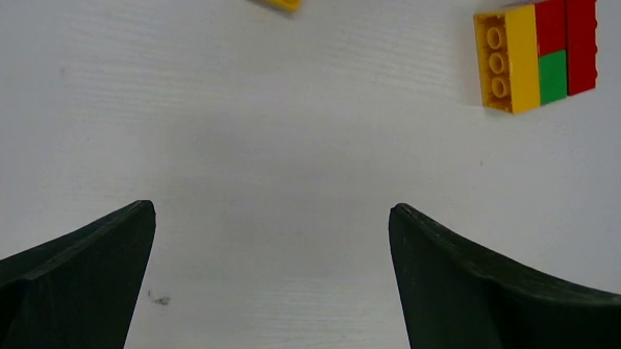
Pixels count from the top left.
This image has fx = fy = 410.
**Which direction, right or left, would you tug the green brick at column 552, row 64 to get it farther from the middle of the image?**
Right

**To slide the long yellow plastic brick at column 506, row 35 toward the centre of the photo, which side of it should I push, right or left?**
Right

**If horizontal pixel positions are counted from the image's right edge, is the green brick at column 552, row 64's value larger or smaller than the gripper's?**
Smaller

